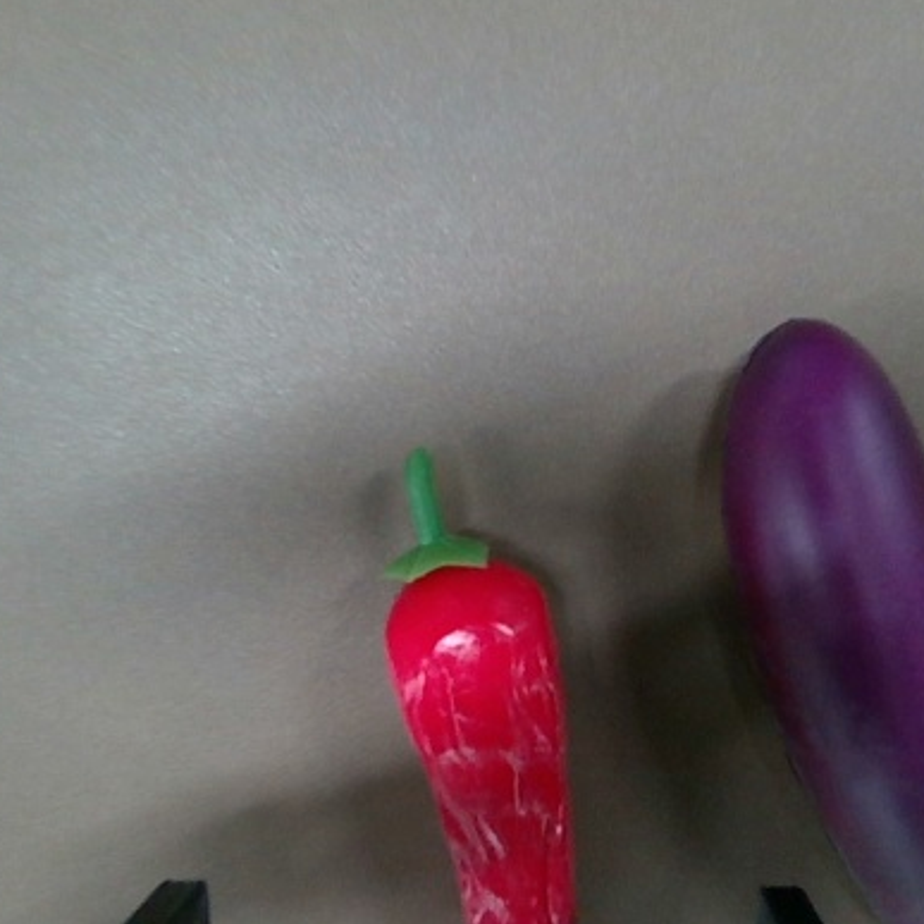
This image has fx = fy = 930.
What's the end-effector-frame vertical offset between the gripper's line and the red chili at (485, 798) (inches)? Up 0.8 inches.
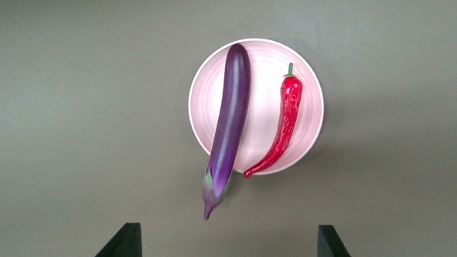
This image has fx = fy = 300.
What's the end-effector-frame vertical offset between the gripper's line and the eggplant at (230, 126) (inches)? Up 1.0 inches.
